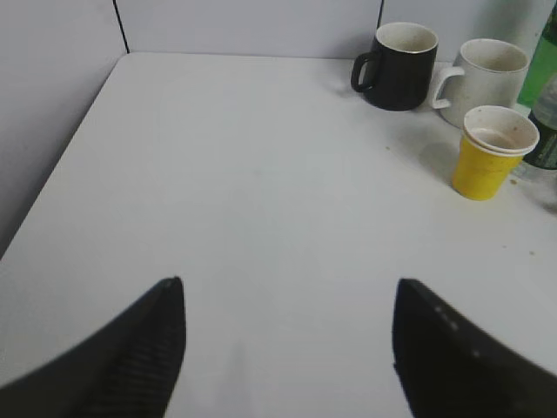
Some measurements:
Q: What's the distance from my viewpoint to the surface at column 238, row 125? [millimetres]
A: 558 mm
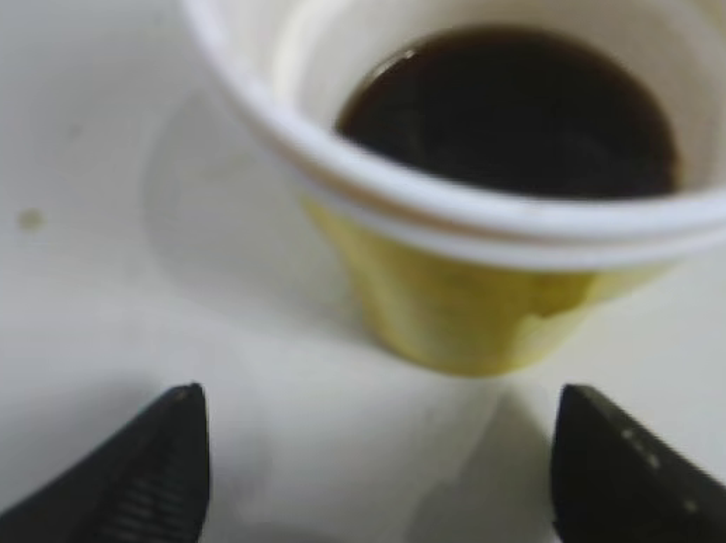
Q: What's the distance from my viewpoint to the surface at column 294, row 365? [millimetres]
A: 130 mm
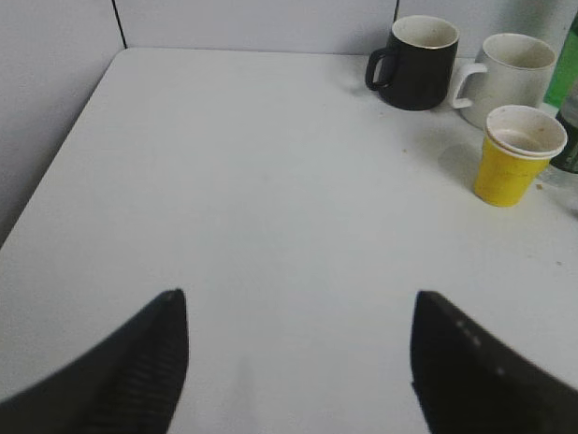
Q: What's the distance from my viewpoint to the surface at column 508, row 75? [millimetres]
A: 507 mm
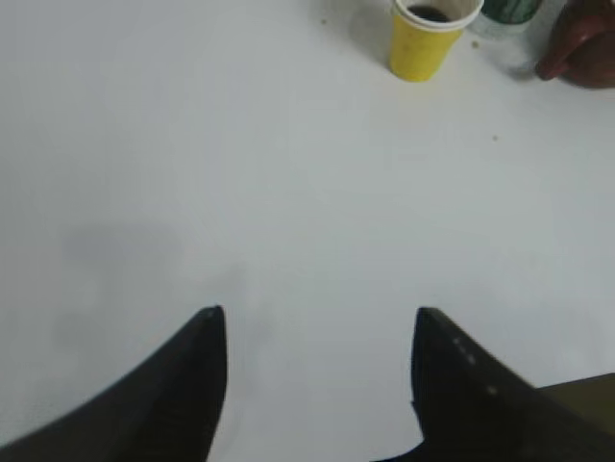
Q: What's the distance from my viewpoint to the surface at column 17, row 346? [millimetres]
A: 341 mm
